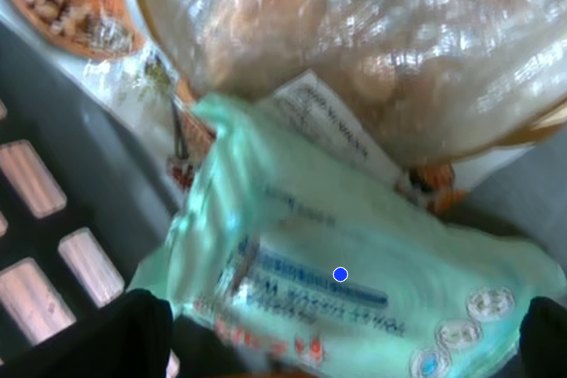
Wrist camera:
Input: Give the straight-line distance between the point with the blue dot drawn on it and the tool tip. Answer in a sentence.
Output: The Euclidean distance from the gripper fingertips to the point with the blue dot drawn on it is 0.016 meters.
